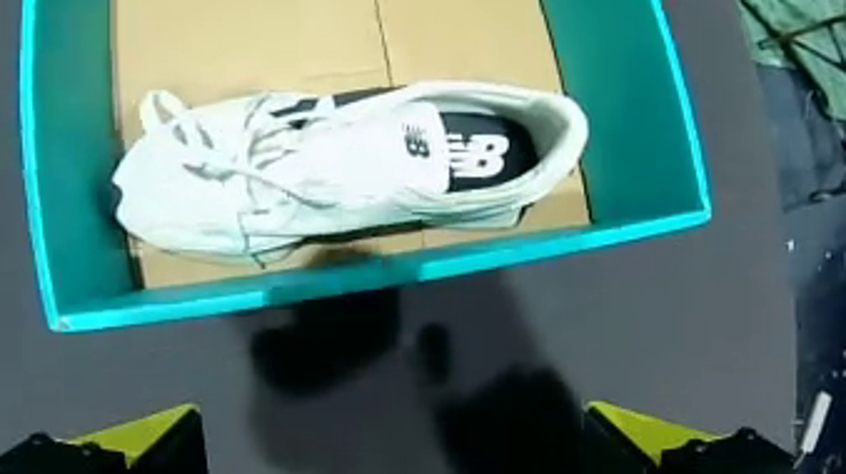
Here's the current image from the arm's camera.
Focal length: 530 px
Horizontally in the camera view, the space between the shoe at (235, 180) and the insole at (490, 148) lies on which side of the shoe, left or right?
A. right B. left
A
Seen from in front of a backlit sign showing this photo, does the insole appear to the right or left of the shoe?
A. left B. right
B
